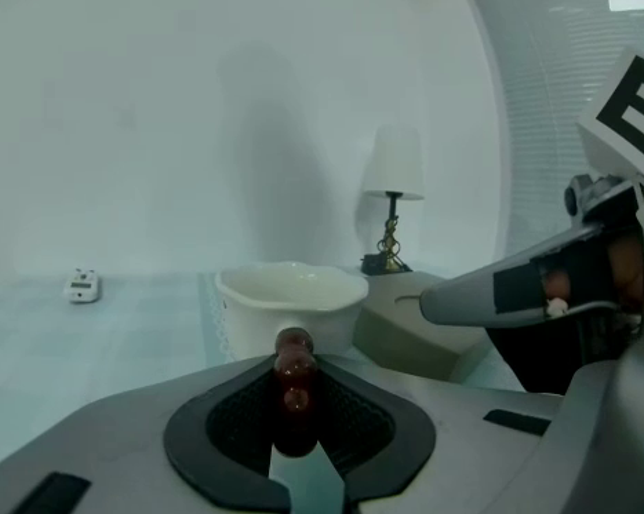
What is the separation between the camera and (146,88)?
0.800ft

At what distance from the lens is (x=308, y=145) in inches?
18.15

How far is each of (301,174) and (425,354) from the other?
43.3 centimetres

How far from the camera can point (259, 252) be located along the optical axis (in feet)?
1.475

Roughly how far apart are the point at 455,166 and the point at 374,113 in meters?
0.328

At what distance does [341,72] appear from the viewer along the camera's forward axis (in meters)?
0.463

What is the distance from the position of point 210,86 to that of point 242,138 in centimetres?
13.3

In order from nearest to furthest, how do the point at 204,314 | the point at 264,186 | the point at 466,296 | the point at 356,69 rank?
the point at 466,296 < the point at 204,314 < the point at 264,186 < the point at 356,69

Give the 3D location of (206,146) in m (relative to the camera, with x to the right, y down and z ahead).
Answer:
(-0.221, -0.220, 0.340)

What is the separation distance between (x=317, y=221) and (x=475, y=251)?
0.515 m

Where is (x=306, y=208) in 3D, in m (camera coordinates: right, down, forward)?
(-0.035, -0.117, 0.493)

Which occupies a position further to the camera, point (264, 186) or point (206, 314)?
point (264, 186)

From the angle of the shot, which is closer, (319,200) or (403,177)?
(403,177)

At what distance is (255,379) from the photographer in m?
0.074

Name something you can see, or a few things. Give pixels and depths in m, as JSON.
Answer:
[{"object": "small red-brown knob", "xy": [294, 364], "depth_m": 0.083}]

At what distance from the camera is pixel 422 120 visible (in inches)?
26.24

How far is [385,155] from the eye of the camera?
45.9 cm

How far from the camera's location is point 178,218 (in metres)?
0.340
